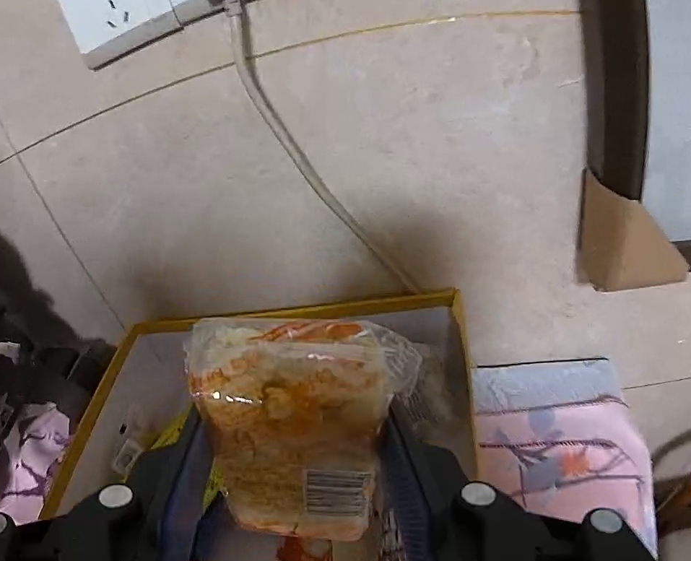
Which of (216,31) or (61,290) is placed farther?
(61,290)

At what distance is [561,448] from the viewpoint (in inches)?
13.42

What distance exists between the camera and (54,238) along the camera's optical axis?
0.386 m

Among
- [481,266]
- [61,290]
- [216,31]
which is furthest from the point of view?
[61,290]

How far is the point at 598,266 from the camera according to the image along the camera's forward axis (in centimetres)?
29.8

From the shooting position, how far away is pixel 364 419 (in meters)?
0.102

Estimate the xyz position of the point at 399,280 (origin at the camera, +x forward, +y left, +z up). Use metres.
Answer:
(0.376, -0.046, 0.000)

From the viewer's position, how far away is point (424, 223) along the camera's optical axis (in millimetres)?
336

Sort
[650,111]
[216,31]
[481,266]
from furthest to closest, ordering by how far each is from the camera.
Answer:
[481,266] → [216,31] → [650,111]

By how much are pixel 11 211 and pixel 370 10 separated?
399 millimetres

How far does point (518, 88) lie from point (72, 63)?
32.4 centimetres

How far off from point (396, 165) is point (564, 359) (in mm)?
268

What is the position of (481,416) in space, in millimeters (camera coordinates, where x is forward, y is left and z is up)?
(389, -129, -125)

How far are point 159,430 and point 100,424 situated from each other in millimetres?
69

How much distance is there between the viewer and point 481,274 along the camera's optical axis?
36.2 centimetres

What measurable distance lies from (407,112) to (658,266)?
0.700 ft

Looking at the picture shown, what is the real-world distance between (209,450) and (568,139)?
29.5 centimetres

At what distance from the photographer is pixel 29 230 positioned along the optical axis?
383 mm

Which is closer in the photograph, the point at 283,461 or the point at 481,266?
the point at 283,461

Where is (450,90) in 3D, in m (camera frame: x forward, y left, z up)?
(0.268, -0.071, 0.124)

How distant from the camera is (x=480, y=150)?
0.292 meters

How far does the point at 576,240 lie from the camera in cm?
32.7

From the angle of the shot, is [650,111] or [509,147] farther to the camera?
[509,147]
